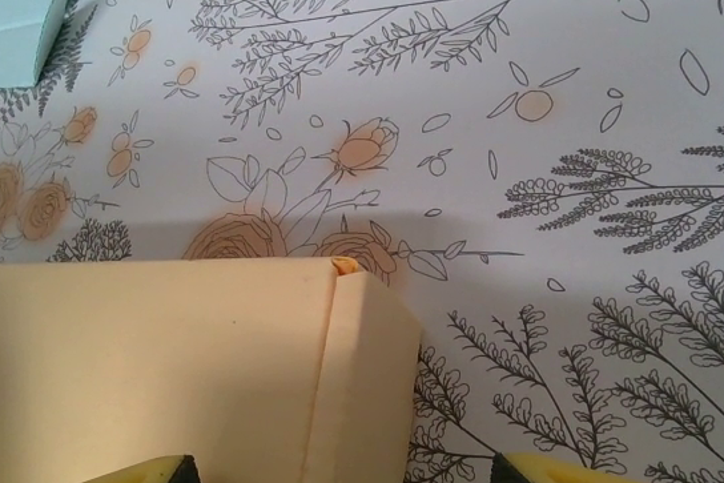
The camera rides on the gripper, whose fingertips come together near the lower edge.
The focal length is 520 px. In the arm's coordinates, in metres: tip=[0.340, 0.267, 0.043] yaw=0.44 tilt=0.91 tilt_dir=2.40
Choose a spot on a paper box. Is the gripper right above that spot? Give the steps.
Paper box: pixel (60, 375)
Spot straight below the gripper: (347, 479)
Offset right in the image: about -0.067 m
Offset up in the image: about 0.024 m
Image right, in the arm's axes = (cos(yaw), sin(yaw)) = (cos(0.44), sin(0.44)) = (0.905, 0.426)
Image up, in the arm's axes = (-sin(yaw), cos(yaw)) = (-0.426, 0.905)
Move = offset right * image right + offset up * image up = -0.067 * (0.905, 0.426) + 0.024 * (-0.426, 0.905) = (-0.071, -0.007) m
New position = tip + move = (0.340, 0.267) + (-0.071, -0.007) = (0.269, 0.260) m
Distance to move = sqrt((-0.071)^2 + (-0.007)^2) = 0.071 m
Lined up (within 0.02 m)? 0.071 >= 0.02, so no
